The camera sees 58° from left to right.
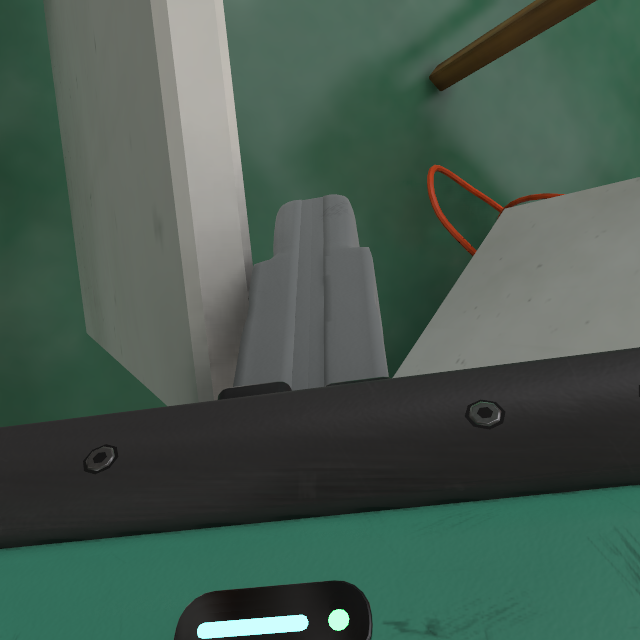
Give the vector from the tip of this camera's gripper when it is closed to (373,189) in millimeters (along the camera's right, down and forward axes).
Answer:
(119, -264, 1123)

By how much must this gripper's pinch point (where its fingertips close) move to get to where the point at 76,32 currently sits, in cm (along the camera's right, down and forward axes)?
(-14.1, -14.1, 17.4)

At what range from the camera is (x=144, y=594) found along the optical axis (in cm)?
6.0

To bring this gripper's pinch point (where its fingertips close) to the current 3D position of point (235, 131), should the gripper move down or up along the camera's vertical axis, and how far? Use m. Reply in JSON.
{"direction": "up", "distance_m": 0.020}

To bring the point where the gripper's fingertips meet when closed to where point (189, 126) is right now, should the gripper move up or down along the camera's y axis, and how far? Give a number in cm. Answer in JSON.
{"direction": "up", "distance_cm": 1.9}

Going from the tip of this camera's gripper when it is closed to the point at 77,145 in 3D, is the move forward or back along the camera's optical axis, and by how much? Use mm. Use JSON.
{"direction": "forward", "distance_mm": 306}

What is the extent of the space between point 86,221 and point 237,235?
1.292 ft

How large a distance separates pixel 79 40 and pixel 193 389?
0.273 metres

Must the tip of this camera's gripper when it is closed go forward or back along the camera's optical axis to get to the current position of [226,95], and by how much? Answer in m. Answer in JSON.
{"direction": "back", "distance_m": 0.027}

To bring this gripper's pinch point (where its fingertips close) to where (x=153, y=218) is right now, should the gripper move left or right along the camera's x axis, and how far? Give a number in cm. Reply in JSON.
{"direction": "left", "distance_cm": 4.7}

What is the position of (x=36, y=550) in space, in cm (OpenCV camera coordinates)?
(-3.3, 2.7, 6.8)

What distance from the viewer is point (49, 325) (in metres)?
1.026

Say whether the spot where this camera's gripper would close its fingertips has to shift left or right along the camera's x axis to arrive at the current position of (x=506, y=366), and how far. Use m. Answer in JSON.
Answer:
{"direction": "right", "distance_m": 0.025}

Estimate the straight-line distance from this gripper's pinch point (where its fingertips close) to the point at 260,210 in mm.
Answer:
1044

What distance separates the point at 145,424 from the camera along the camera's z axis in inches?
3.18

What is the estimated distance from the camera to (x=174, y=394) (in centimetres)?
16.8

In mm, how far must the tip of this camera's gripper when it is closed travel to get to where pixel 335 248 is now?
32

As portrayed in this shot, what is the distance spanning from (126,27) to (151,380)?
11.7cm

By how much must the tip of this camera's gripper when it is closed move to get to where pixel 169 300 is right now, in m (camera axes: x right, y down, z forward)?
(-0.040, 0.020, -0.006)

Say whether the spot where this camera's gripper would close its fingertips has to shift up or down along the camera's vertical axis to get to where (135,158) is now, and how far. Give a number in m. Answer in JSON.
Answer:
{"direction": "up", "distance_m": 0.025}
